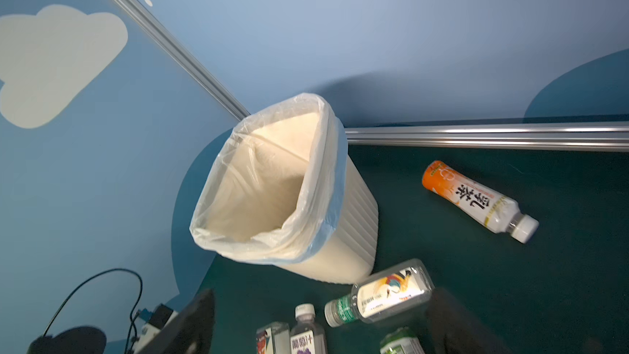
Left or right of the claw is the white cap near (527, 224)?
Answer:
To line up with the white cap near (527, 224), the gripper must shift right.
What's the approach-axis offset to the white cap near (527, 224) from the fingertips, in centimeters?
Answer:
Ignoring sideways offset, the white cap near (527, 224) is ahead of the fingertips along the tool axis by 24.0 cm.
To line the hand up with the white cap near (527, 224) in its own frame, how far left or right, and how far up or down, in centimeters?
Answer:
The in-plane displacement from the gripper axis to the white cap near (527, 224) amounts to 32.3 cm to the right and 14.7 cm down.
